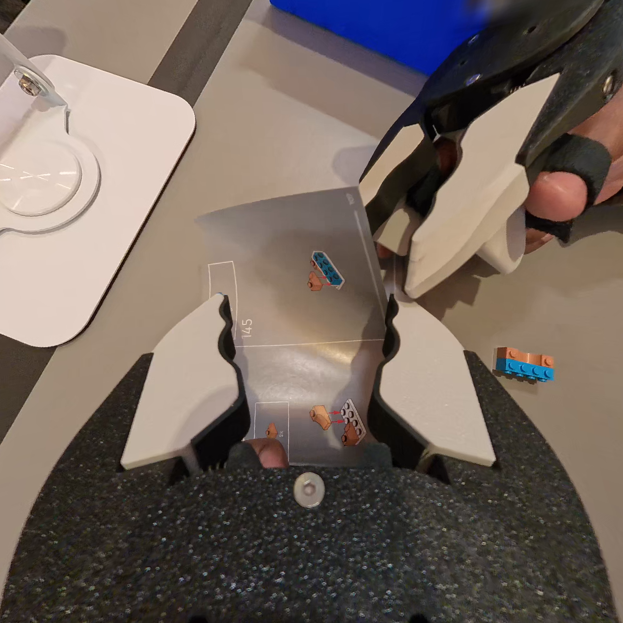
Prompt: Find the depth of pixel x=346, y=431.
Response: about 5.9in

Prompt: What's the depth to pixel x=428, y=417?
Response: about 2.7in

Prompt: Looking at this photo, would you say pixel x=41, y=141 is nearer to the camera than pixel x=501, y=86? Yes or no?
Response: no

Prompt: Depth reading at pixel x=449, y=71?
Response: about 5.5in

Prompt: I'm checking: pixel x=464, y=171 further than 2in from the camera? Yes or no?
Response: yes

